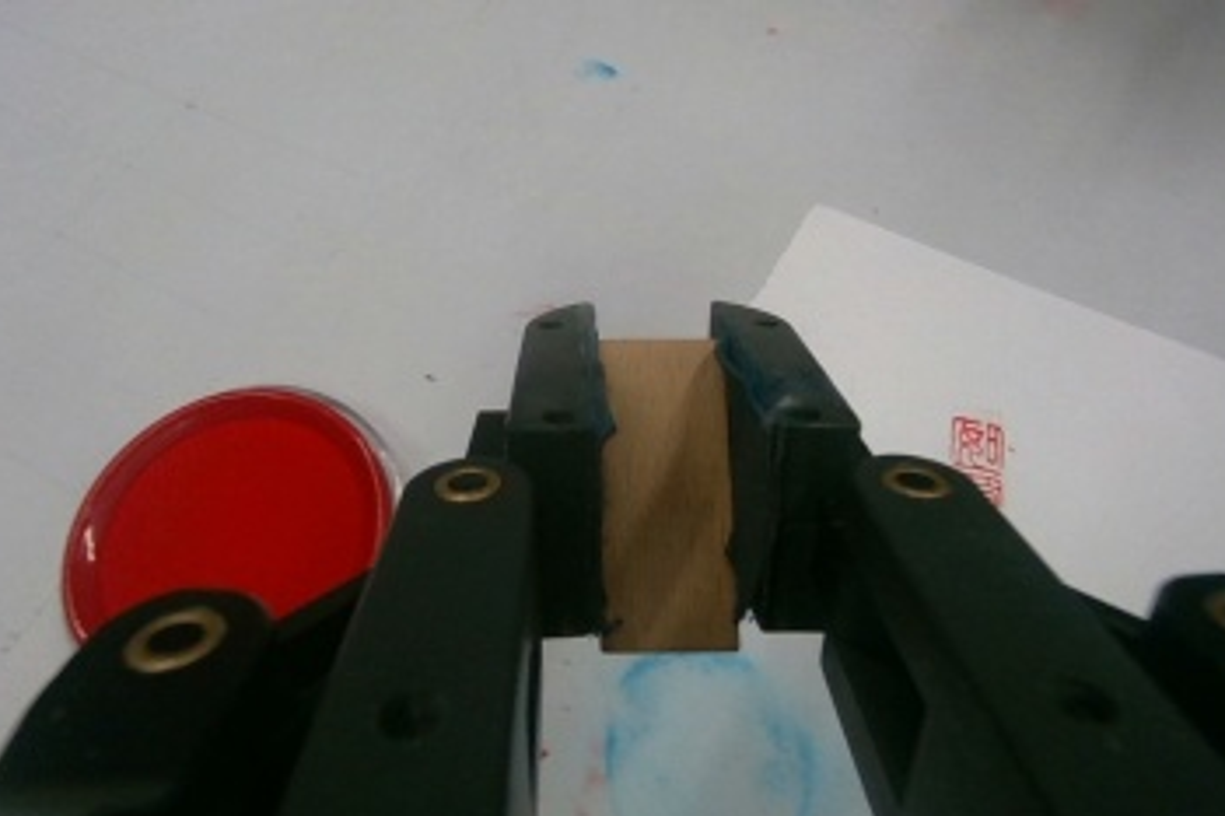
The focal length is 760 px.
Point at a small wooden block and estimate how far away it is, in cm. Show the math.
Location: (666, 460)
Edge pixels: (670, 341), (670, 649)
Size in pixels = 649 - 341 = 308 px
Physical size ~ 3.9 cm
Distance = focal length * physical size / size in pixels = 760 * 3.9 / 308 = 9.6 cm
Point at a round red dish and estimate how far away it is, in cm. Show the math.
Location: (239, 502)
Edge pixels: (74, 525), (390, 487)
Size in pixels = sqrt((390 - 74)**2 + (525 - 487)**2) = 318 px
Physical size ~ 7.4 cm
Distance = focal length * physical size / size in pixels = 760 * 7.4 / 318 = 17.7 cm
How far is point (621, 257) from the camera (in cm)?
22.1
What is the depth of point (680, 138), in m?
0.24
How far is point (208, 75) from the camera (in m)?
0.26
